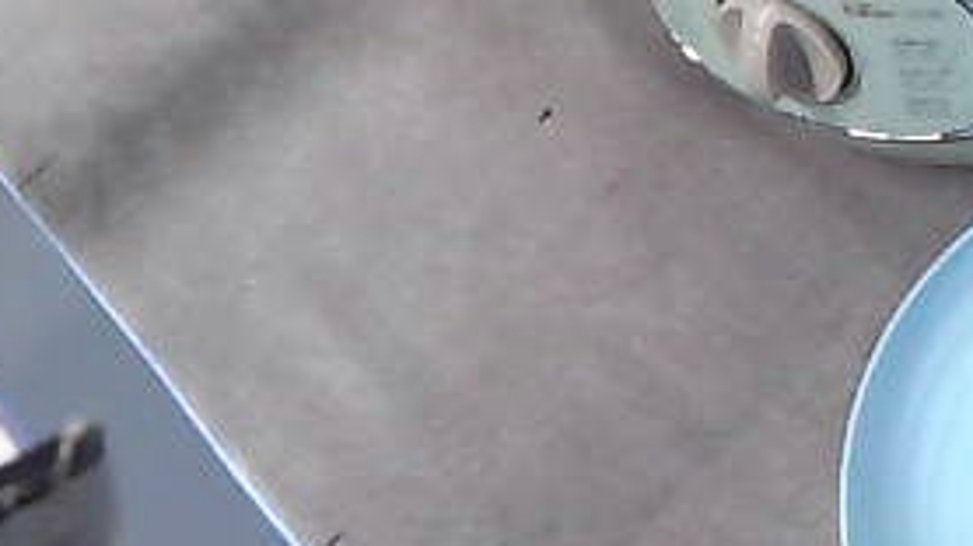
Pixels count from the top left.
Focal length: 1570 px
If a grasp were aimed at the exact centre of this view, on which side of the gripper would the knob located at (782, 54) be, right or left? right
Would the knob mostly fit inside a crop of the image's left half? no
